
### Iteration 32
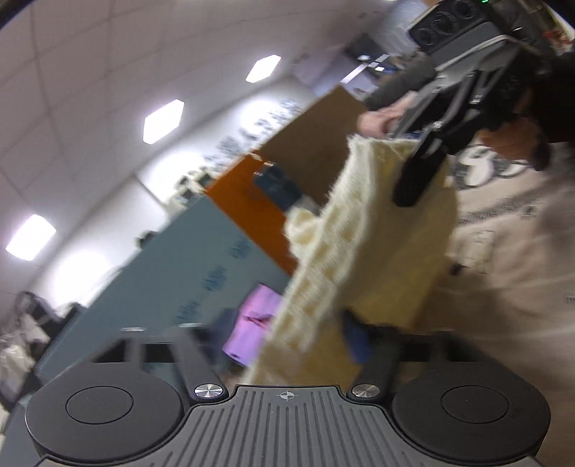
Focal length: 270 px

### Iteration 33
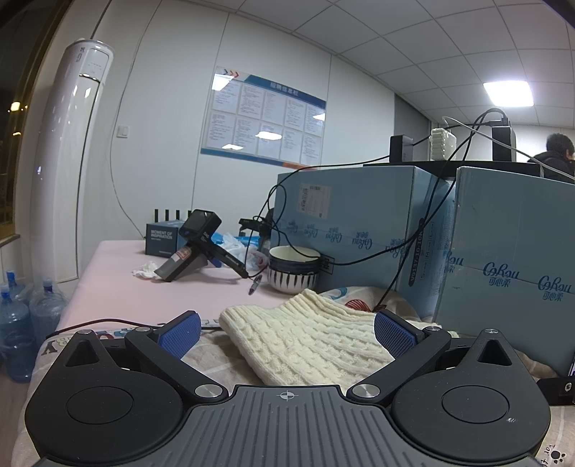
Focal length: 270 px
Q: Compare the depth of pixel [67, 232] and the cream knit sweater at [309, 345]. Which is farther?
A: Pixel [67, 232] is the more distant one.
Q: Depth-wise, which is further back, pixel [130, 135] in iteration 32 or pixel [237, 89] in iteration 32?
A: That would be pixel [237, 89] in iteration 32.
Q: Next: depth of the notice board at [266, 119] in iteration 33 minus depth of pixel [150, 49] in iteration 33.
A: The notice board at [266, 119] in iteration 33 sits 2.2 ft further back.
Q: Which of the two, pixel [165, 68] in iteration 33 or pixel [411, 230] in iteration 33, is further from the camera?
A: The more distant is pixel [165, 68] in iteration 33.
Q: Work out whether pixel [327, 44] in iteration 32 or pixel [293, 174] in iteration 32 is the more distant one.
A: Pixel [327, 44] in iteration 32 sits farther back.
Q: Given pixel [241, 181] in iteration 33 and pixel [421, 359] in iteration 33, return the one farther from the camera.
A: Pixel [241, 181] in iteration 33 is the farther one.
